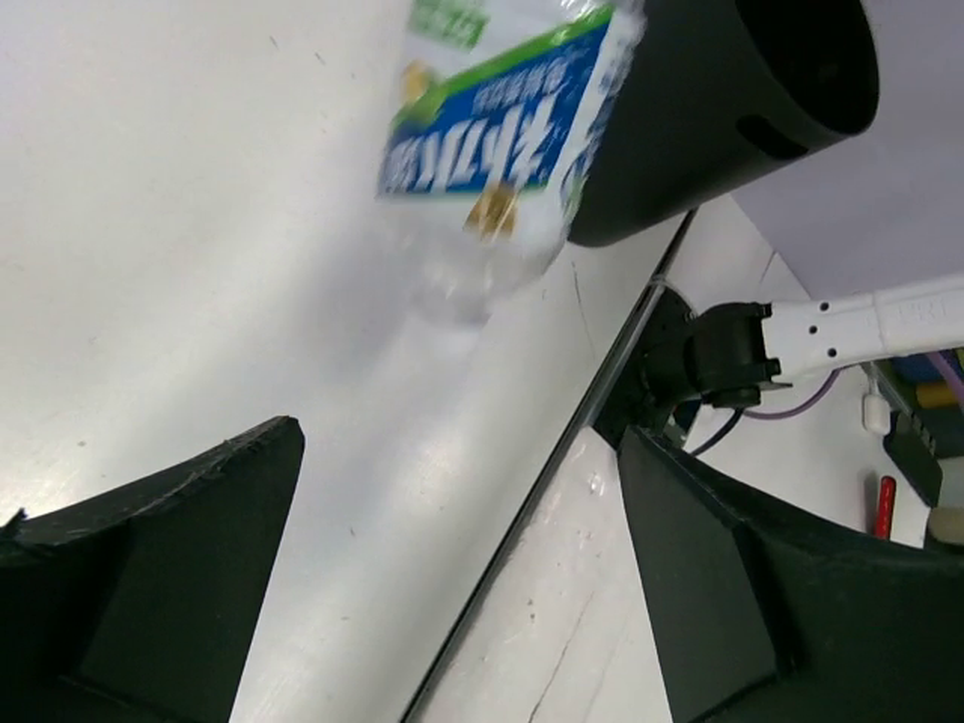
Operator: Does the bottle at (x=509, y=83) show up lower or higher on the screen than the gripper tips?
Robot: higher
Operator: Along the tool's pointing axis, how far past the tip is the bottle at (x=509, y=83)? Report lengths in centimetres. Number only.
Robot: 7.9
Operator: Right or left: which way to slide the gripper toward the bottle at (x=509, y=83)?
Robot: right
